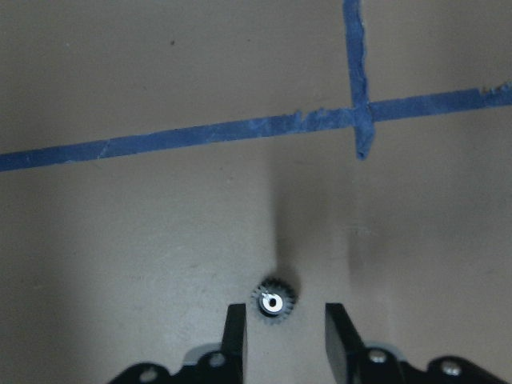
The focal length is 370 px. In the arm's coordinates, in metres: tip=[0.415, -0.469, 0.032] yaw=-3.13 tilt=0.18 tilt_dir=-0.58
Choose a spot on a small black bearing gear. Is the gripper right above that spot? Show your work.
Small black bearing gear: at (272, 302)
Where the gripper would land: (290, 306)
Offset right in the image ≈ -0.009 m
Offset up in the image ≈ 0.002 m
Image right, in the arm's axes = (cos(yaw), sin(yaw)) = (cos(-3.13), sin(-3.13)) = (-1.000, -0.012)
Image up, in the arm's axes = (-sin(yaw), cos(yaw)) = (0.012, -1.000)
Move = offset right * image right + offset up * image up = -0.009 * (-1.000, -0.012) + 0.002 * (0.012, -1.000) = (0.009, -0.002) m
Target = tip + move = (0.415, -0.469) + (0.009, -0.002) = (0.424, -0.471) m
Distance to move = sqrt(0.009^2 + (-0.002)^2) = 0.009 m
Lined up (within 0.02 m)? 0.009 < 0.02, so yes
